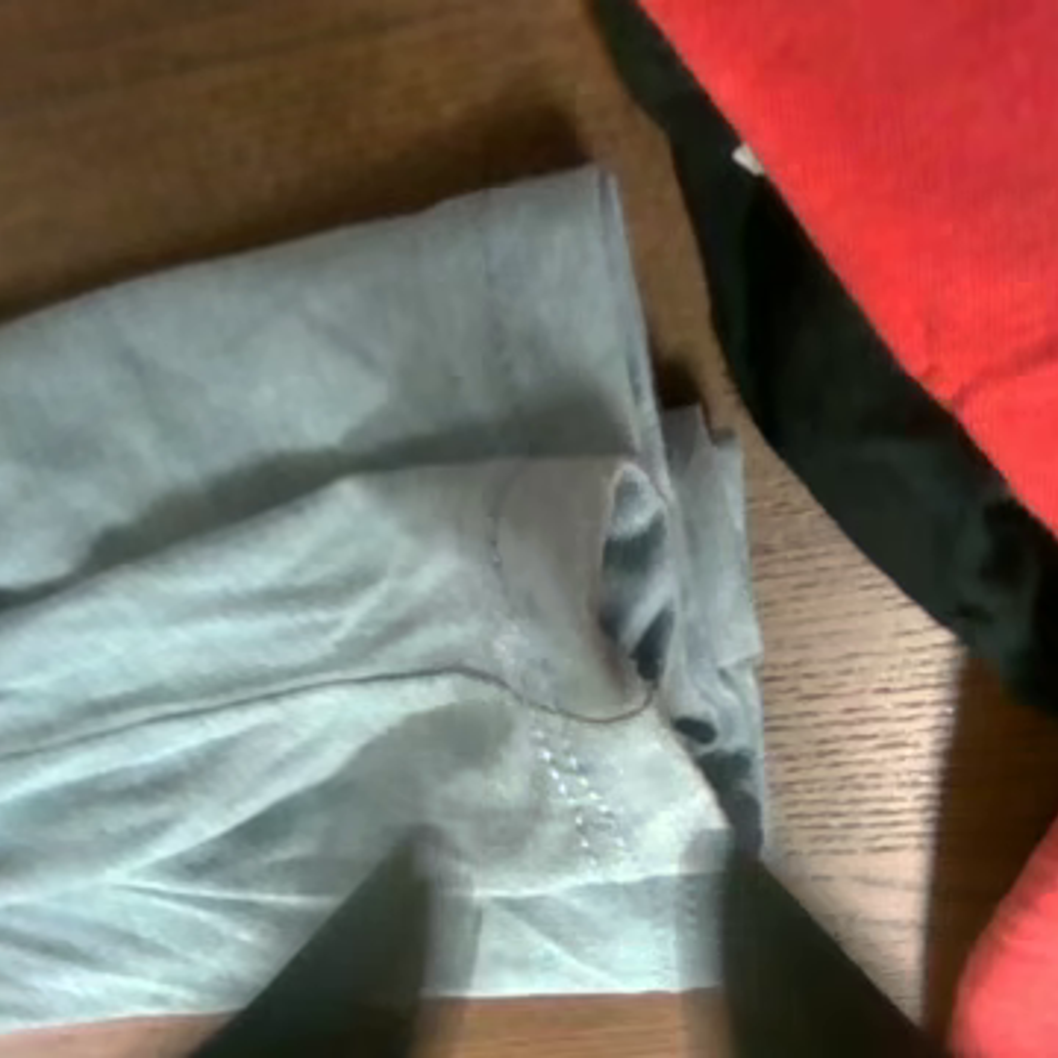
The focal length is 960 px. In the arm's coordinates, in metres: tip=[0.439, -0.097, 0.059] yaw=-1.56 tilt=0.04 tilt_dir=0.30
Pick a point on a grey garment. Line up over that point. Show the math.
Grey garment: at (213, 583)
Going straight down, the gripper lands at: (571, 695)
Error right in the image ≈ -0.051 m
Error up in the image ≈ 0.011 m
Image right, in the arm's axes = (cos(yaw), sin(yaw)) = (cos(-1.56), sin(-1.56)) = (0.011, -1.000)
Image up, in the arm's axes = (-sin(yaw), cos(yaw)) = (1.000, 0.011)
Move = error right × image right + error up × image up = -0.051 × (0.011, -1.000) + 0.011 × (1.000, 0.011) = (0.010, 0.051) m
Goal = tip + move = (0.439, -0.097) + (0.010, 0.051) = (0.449, -0.046) m
Distance to move = √(0.010² + 0.051²) = 0.052 m
Lined up already (within 0.02 m)? 0.052 ≥ 0.02, so no
